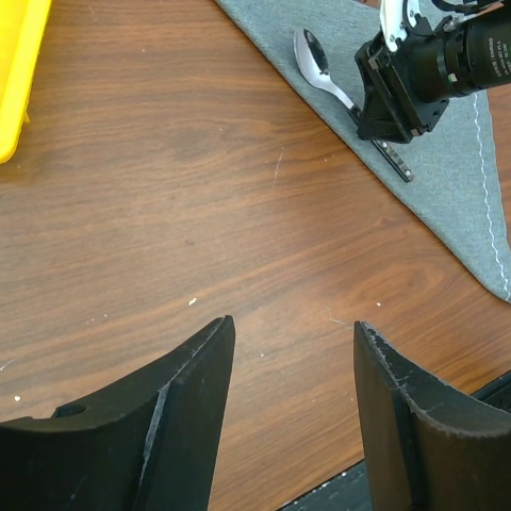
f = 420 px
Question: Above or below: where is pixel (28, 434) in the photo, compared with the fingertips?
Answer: below

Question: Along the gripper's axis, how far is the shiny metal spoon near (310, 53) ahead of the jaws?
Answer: 359 millimeters

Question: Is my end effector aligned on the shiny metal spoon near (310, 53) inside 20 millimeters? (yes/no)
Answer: no

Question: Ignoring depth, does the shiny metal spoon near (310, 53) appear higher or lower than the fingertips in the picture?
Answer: higher

